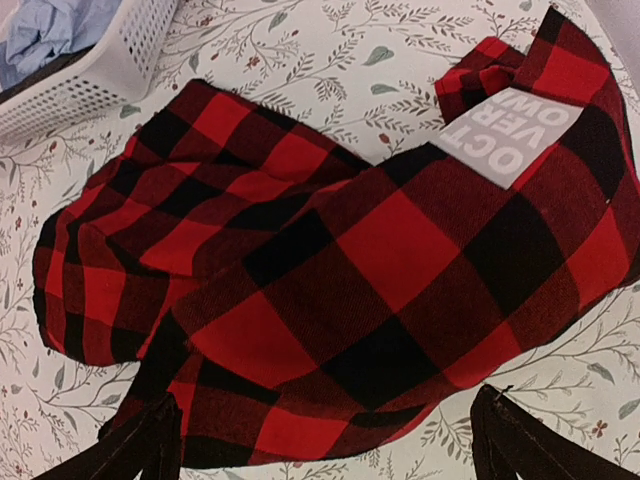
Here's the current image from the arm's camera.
When the flannel and the white plastic basket @ [110, 77] are compared, the object closer to the robot's fingertips is the flannel.
Out of the light blue cloth @ [70, 29] and the white label, the one positioned farther from the gripper's fingertips is the light blue cloth.
